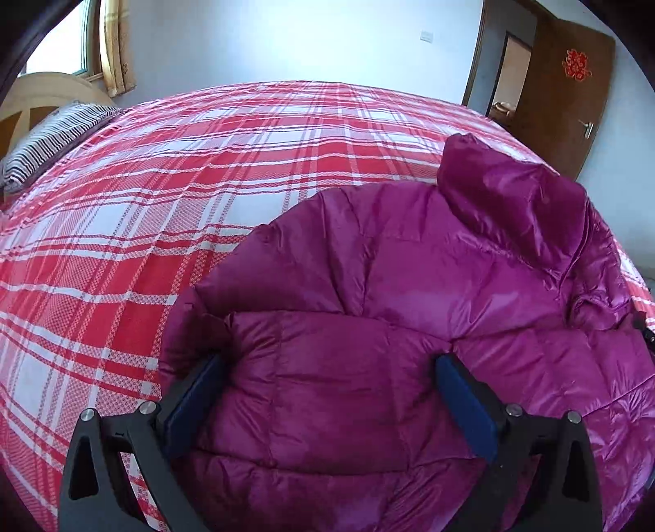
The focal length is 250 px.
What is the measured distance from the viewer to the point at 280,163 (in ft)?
0.736

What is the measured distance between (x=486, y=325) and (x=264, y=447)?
4.39 inches

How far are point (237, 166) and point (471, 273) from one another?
0.736 feet

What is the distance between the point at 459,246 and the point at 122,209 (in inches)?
10.93

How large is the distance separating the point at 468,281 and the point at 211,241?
0.517 ft

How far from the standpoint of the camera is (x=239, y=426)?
8.2 centimetres

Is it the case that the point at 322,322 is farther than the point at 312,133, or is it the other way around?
the point at 312,133

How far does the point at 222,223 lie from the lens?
165mm

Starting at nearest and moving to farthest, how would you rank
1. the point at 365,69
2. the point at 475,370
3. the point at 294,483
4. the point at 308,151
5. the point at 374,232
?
the point at 294,483
the point at 475,370
the point at 374,232
the point at 308,151
the point at 365,69

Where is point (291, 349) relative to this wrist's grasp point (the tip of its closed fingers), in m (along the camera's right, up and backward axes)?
(-0.015, 0.007, 0.032)

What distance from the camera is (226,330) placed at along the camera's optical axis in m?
0.100

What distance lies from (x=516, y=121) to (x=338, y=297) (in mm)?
2916

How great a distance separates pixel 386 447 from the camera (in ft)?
0.254

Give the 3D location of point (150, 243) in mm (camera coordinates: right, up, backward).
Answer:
(-133, 27, -150)

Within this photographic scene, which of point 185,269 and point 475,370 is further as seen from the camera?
point 185,269

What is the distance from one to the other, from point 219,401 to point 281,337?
3.9 cm

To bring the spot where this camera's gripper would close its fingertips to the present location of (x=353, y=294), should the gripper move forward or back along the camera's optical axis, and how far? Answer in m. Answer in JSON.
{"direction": "back", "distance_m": 0.021}

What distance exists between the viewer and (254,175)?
0.209 meters

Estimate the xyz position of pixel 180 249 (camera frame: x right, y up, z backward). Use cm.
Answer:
(-10.2, 2.1, -14.9)

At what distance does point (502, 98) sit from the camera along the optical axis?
239.0 centimetres

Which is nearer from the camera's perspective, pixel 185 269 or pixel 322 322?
pixel 322 322

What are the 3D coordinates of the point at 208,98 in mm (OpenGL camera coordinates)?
(-353, 530, -521)

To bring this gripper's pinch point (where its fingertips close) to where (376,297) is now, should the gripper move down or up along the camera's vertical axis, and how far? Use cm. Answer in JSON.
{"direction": "up", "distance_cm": 2.8}

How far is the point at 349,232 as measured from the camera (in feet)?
0.398

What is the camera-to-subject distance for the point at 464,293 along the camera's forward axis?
10.8cm

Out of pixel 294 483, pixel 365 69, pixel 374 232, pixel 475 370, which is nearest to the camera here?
pixel 294 483

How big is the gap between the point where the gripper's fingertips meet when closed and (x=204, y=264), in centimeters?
9.1
